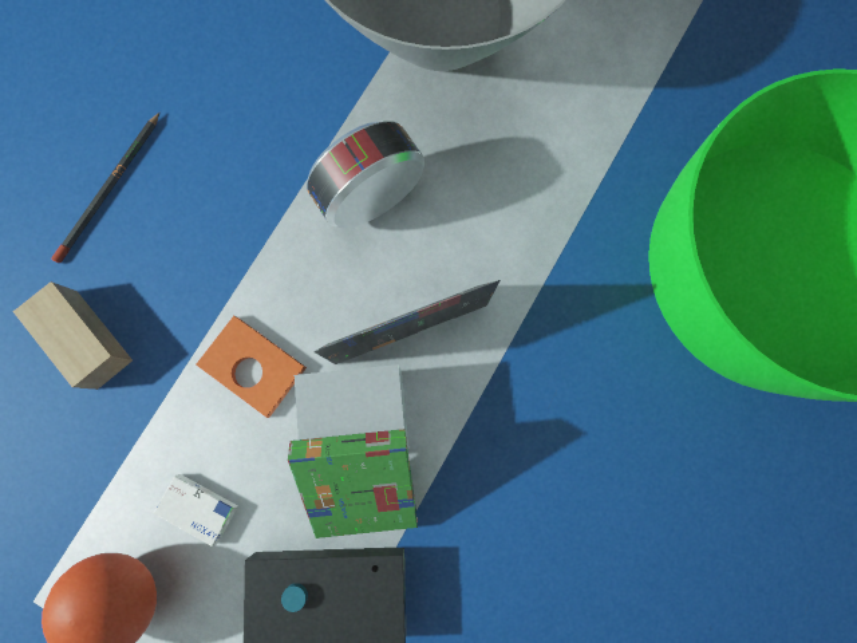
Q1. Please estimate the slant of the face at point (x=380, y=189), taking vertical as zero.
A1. 0°.

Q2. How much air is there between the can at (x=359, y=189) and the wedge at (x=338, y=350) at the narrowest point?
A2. 8 centimeters.

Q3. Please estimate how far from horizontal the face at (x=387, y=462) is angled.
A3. 49°.

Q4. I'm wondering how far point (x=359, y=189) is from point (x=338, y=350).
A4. 11 centimeters.

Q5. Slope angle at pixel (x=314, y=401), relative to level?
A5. 0°.

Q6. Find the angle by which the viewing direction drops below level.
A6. 81°.

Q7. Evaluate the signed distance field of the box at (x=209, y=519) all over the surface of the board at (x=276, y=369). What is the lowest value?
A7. 7 centimeters.

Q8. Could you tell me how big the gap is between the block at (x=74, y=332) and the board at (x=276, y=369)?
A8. 5 centimeters.

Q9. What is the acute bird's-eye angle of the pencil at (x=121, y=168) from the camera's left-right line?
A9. 60°.

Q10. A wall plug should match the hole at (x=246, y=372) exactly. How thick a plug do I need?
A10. 2 centimeters.

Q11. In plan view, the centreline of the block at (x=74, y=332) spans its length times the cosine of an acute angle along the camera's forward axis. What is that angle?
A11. 42°.

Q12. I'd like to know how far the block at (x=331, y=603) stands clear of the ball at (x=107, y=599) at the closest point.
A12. 6 centimeters.

